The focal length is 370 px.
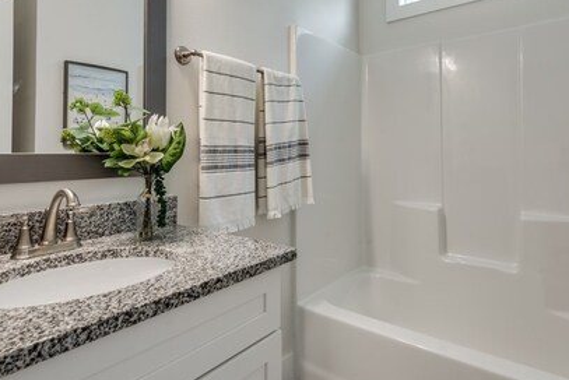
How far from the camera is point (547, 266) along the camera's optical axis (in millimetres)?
1748

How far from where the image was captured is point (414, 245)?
2119 millimetres

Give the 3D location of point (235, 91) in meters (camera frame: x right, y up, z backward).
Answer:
(-0.18, 0.37, -1.34)

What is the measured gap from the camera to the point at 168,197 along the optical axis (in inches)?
48.5

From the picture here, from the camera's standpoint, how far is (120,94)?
1084mm

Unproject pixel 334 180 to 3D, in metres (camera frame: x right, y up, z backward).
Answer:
(0.28, 0.06, -2.06)

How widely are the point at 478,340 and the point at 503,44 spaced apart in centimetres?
151

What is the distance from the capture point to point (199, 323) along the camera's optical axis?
29.8 inches

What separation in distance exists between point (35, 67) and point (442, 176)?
1895 mm

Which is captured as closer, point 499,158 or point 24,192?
point 24,192

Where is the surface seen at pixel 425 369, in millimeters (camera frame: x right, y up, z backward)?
(529, -663, -1428)

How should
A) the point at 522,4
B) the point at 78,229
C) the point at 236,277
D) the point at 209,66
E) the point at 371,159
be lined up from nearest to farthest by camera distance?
the point at 236,277 < the point at 78,229 < the point at 209,66 < the point at 522,4 < the point at 371,159

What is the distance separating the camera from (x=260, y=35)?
1556mm

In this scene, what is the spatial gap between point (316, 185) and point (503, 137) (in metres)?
0.98

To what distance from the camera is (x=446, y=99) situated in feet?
6.46

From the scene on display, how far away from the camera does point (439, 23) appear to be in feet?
6.55

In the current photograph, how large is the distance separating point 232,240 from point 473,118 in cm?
153

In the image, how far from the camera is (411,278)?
2138 millimetres

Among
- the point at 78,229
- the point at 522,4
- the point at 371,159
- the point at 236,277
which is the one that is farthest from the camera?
the point at 371,159

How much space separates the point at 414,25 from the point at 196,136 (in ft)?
5.06

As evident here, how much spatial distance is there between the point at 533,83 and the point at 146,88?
177 cm

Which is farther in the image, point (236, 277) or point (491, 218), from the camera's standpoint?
point (491, 218)

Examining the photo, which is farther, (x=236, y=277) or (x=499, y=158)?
(x=499, y=158)
